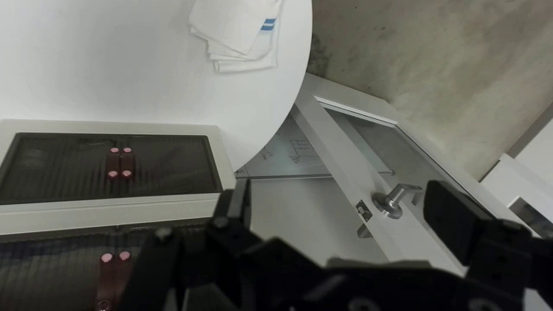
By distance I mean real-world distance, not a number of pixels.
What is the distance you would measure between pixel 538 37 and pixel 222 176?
2.290 m

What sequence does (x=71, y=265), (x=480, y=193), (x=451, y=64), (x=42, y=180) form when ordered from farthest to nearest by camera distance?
(x=451, y=64)
(x=480, y=193)
(x=42, y=180)
(x=71, y=265)

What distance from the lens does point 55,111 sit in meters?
0.665

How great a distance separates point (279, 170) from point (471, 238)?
1.108m

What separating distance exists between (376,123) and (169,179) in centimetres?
109.8

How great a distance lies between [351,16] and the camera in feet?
4.757

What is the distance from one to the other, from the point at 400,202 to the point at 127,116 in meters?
0.732

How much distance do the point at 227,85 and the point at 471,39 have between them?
5.516 ft

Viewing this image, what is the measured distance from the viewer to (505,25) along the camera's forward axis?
1.820 m

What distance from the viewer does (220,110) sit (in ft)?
2.556

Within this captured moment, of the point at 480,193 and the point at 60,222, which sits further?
the point at 480,193

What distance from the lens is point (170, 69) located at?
2.243ft

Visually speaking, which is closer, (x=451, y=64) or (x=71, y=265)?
(x=71, y=265)

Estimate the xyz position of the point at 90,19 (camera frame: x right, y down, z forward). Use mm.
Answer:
(-344, -252, 587)

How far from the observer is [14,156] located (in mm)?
602

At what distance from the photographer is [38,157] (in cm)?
61.8

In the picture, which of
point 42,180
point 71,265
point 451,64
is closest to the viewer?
point 71,265

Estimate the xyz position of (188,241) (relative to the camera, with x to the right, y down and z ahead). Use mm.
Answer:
(-30, 30, 110)

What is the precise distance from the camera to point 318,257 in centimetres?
96.0

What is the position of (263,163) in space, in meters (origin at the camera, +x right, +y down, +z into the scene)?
(-0.048, 0.030, 1.219)

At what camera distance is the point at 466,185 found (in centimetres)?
123.7

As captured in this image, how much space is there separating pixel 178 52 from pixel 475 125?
2.354 meters

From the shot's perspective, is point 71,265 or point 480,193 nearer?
point 71,265
